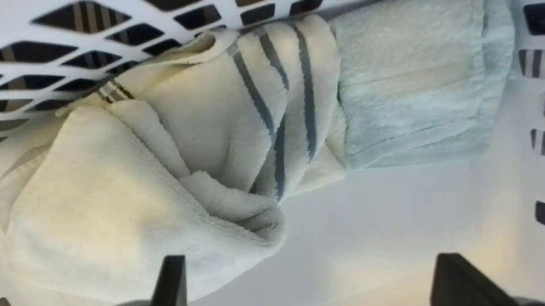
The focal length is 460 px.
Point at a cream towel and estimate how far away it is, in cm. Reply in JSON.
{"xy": [90, 208], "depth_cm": 31.4}
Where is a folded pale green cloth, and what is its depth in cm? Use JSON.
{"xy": [412, 81], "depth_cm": 34.8}
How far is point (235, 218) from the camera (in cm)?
30.3
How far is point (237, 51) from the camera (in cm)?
32.2
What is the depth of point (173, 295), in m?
0.13
